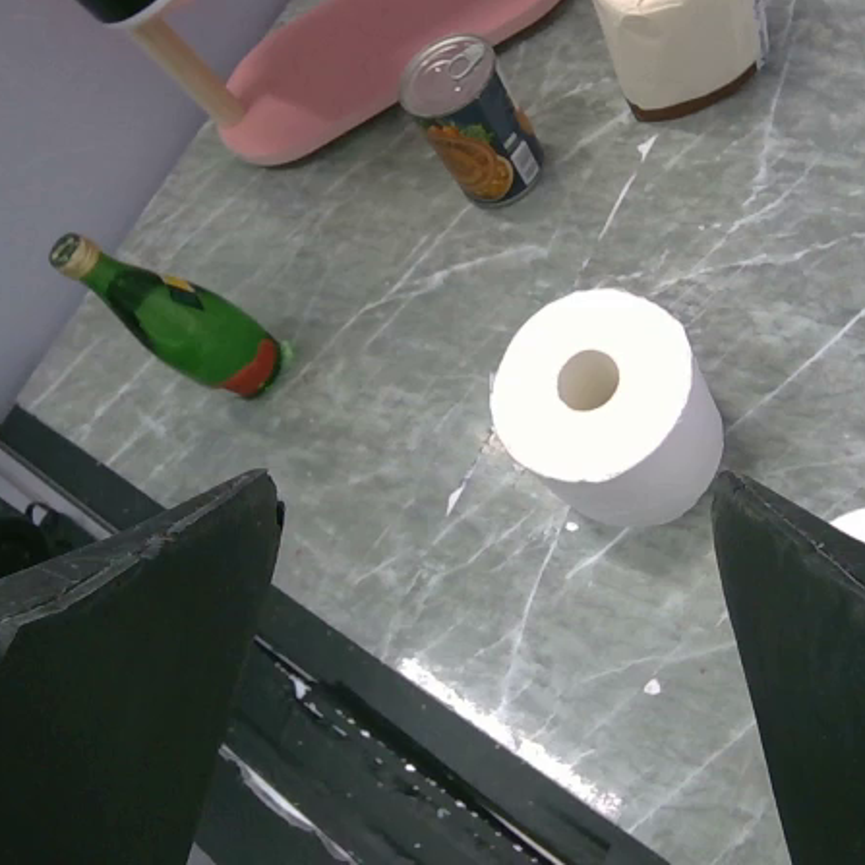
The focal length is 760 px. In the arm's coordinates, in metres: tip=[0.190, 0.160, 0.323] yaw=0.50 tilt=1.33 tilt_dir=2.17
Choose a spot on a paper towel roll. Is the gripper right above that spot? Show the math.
Paper towel roll: pixel (606, 411)
Going straight down, the gripper lands at: (735, 656)
Gap right in the picture ≈ -0.038 m
Gap up in the picture ≈ 0.112 m
Picture right, in the arm's axes = (cos(yaw), sin(yaw)) = (cos(0.50), sin(0.50)) = (0.878, 0.479)
Picture up, in the arm's axes = (-sin(yaw), cos(yaw)) = (-0.479, 0.878)
Move = gap right × picture right + gap up × picture up = -0.038 × (0.878, 0.479) + 0.112 × (-0.479, 0.878) = (-0.087, 0.080) m
New position = tip + move = (0.190, 0.160) + (-0.087, 0.080) = (0.103, 0.240) m
Distance to move = √((-0.087)² + 0.080²) = 0.118 m
Lined up (within 0.02 m)? 0.118 ≥ 0.02, so no
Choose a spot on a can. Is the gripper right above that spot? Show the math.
Can: pixel (455, 95)
Going straight down, the gripper lands at: (735, 656)
Gap right in the picture ≈ -0.131 m
Gap up in the picture ≈ 0.360 m
Picture right, in the arm's axes = (cos(yaw), sin(yaw)) = (cos(0.50), sin(0.50)) = (0.878, 0.479)
Picture up, in the arm's axes = (-sin(yaw), cos(yaw)) = (-0.479, 0.878)
Move = gap right × picture right + gap up × picture up = -0.131 × (0.878, 0.479) + 0.360 × (-0.479, 0.878) = (-0.287, 0.253) m
New position = tip + move = (0.190, 0.160) + (-0.287, 0.253) = (-0.097, 0.413) m
Distance to move = √((-0.287)² + 0.253²) = 0.383 m
Lined up (within 0.02 m)? 0.383 ≥ 0.02, so no
